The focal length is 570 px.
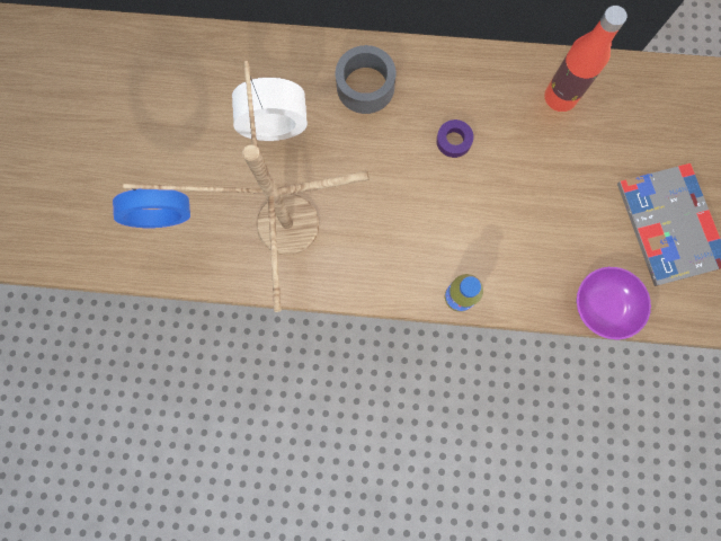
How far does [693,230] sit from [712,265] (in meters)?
0.065

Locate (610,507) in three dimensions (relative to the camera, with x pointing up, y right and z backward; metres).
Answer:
(-0.676, 0.711, -1.633)

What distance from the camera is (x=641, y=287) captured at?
0.926 metres

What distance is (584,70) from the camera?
34.89 inches

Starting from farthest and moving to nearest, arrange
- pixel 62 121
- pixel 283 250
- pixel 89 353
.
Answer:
1. pixel 89 353
2. pixel 62 121
3. pixel 283 250

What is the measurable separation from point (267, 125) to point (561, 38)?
0.906 m

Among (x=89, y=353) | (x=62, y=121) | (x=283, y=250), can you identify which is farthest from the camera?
(x=89, y=353)

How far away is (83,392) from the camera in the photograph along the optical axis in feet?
5.626

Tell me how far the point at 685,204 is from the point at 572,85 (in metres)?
0.282

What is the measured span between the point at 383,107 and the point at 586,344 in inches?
42.35

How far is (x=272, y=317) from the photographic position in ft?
5.741

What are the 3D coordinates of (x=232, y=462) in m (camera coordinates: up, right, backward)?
(-0.560, -0.373, -1.671)

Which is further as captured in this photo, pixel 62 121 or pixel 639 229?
pixel 62 121

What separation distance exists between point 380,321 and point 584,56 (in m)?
1.035

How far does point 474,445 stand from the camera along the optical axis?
1670 millimetres

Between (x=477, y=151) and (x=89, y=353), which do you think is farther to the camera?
(x=89, y=353)

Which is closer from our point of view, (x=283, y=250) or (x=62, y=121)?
(x=283, y=250)

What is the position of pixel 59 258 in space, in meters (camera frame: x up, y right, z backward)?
(0.020, -0.516, -0.980)

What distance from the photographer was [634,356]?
1712 mm

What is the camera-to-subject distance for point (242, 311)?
5.756 ft

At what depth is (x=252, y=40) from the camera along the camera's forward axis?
105.4 cm

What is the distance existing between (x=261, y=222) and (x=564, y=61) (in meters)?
0.559

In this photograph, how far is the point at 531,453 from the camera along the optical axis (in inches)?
65.50
